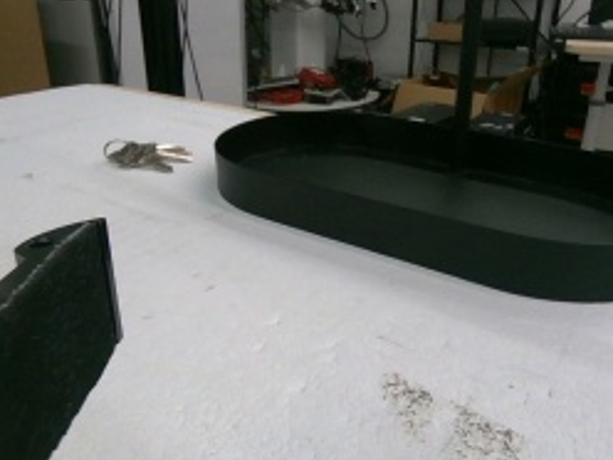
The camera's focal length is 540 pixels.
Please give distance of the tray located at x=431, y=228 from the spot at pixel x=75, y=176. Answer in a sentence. The vector from the tray located at x=431, y=228 to the spot at pixel x=75, y=176 has a length of 27.1 cm.
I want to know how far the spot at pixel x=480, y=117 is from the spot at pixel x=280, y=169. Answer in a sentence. The Euclidean distance from the spot at pixel x=480, y=117 to the spot at pixel x=280, y=169 measures 170.1 cm.
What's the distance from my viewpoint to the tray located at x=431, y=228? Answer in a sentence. The tray located at x=431, y=228 has a depth from the camera of 26.1 cm.
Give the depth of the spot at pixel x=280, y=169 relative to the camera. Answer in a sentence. Along the camera's viewing axis, the spot at pixel x=280, y=169 is 40.4 cm out.
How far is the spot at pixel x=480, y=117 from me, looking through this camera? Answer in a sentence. The spot at pixel x=480, y=117 lies at roughly 193.2 cm from the camera.
